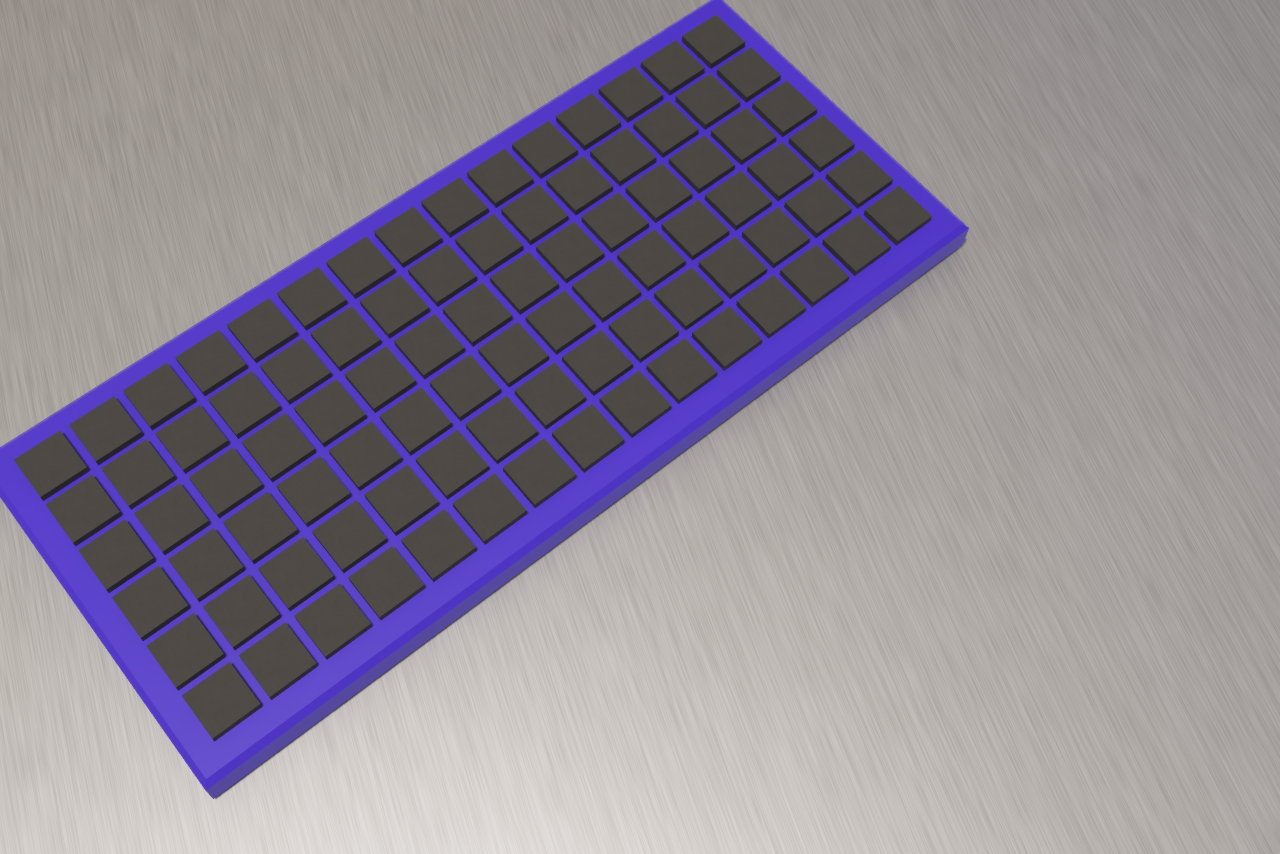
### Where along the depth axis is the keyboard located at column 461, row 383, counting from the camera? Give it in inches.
19.1 inches

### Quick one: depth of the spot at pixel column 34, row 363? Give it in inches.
19.9 inches

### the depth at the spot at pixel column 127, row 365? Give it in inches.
19.9 inches

